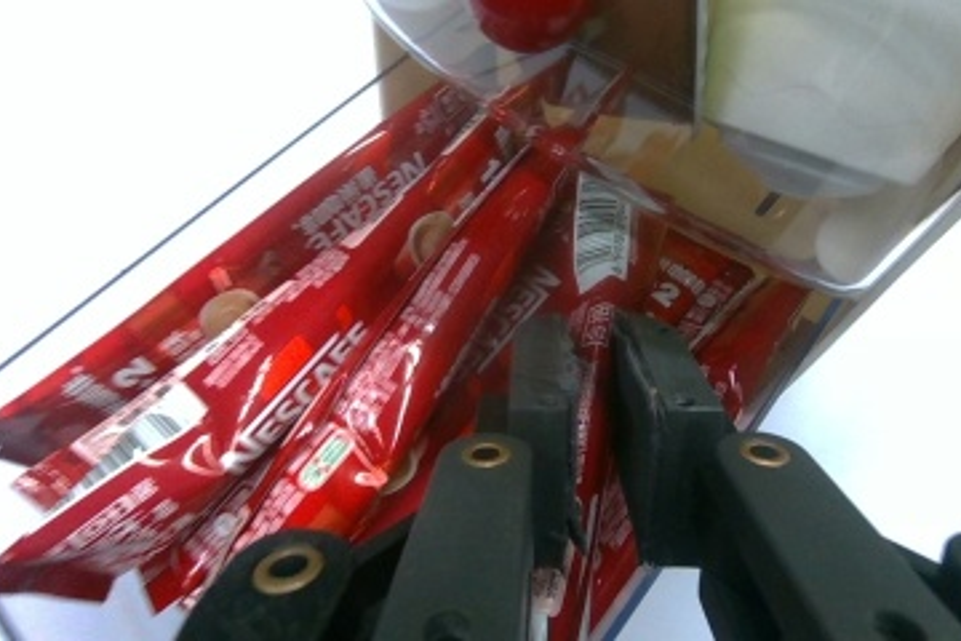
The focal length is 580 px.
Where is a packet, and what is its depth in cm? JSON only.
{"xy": [337, 201], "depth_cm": 14.3}
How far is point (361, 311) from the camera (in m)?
0.116
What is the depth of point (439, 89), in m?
0.155
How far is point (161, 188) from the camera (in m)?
0.224
